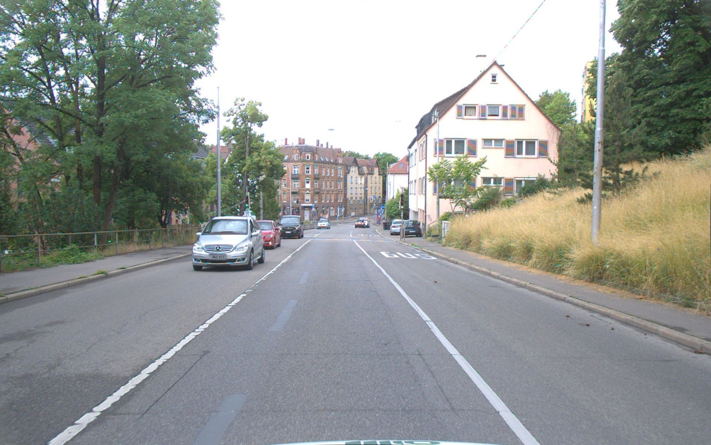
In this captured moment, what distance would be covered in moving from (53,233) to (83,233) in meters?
1.15

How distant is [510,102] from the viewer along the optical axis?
158 ft

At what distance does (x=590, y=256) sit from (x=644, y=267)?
204cm

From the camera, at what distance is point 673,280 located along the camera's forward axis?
35.8ft

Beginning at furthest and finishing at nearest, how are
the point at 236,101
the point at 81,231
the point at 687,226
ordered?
the point at 236,101 → the point at 81,231 → the point at 687,226

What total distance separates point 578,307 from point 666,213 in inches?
240

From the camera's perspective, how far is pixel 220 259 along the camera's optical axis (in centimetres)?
1824

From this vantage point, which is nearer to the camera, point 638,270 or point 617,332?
point 617,332

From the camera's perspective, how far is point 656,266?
11362 millimetres

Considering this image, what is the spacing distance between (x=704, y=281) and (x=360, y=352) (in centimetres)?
653

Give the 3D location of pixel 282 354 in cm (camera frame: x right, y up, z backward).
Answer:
(-90, -147, -683)

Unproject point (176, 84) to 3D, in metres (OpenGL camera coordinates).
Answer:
(-8.54, 5.92, -27.71)

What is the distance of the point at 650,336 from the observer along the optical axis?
8423 millimetres

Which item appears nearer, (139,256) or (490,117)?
(139,256)

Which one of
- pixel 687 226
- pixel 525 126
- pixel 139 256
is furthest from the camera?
pixel 525 126

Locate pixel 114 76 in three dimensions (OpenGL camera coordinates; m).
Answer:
(-11.80, 6.48, -28.62)

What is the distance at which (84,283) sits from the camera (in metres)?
14.9

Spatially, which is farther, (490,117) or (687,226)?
(490,117)

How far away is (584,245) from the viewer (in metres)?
14.1

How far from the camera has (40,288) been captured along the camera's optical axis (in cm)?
1311

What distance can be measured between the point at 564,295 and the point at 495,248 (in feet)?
35.5

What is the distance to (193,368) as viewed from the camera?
248 inches

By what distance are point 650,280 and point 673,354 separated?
15.1 ft
